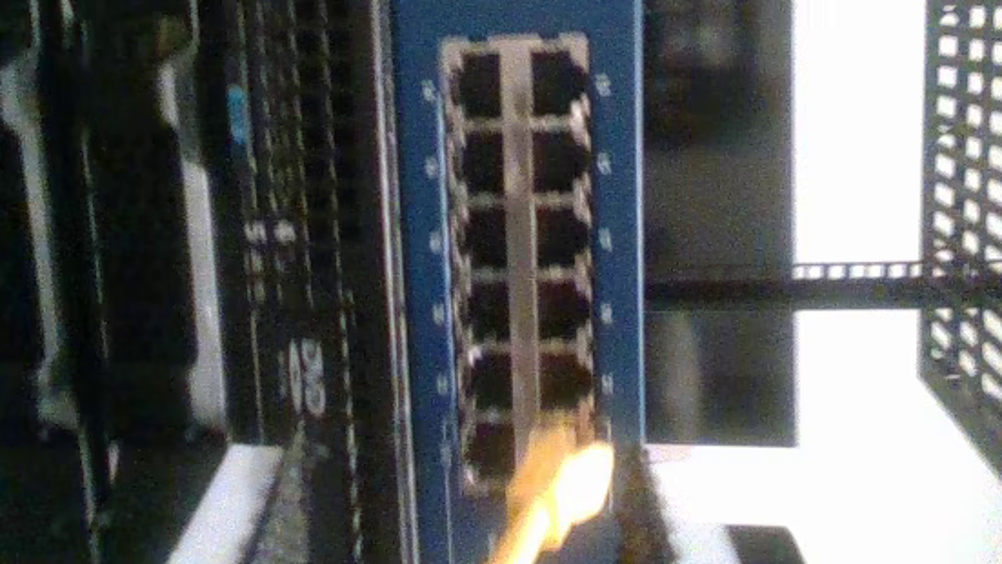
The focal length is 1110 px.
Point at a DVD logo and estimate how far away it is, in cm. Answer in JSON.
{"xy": [306, 357], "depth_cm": 20.0}
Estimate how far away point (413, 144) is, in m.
0.200
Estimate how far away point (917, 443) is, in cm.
246.2
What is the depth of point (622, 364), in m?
0.205
